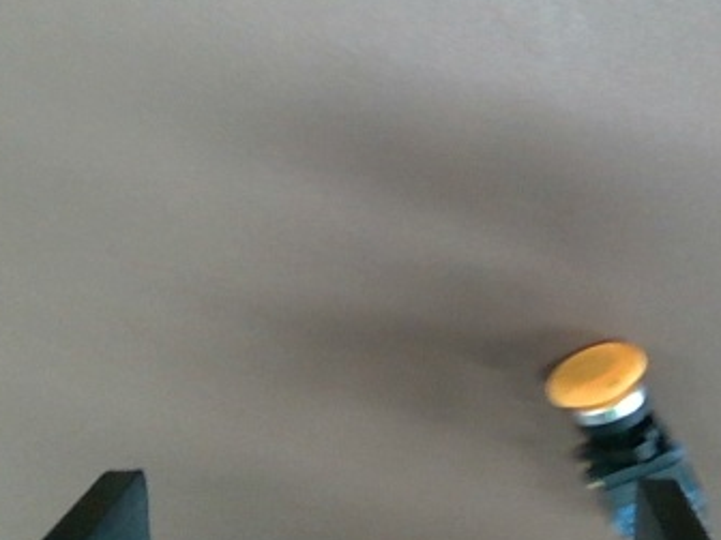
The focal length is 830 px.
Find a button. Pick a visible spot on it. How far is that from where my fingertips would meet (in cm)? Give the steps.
Where the fingertips would meet: at (399, 498), depth ≈ 16.4 cm
Button: at (604, 382), depth ≈ 32.3 cm
Forward = object depth − fingertip depth = 32.3 − 16.4 = 15.9 cm
Right of the fingertips ≈ 6.9 cm
Down from the fingertips ≈ 1.3 cm
Straight-line distance = √(forward² + right² + down²) = √(15.9² + 6.9² + 1.3²) = 17.4 cm
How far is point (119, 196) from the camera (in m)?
0.337
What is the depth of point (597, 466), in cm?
33.4
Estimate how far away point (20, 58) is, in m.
0.329
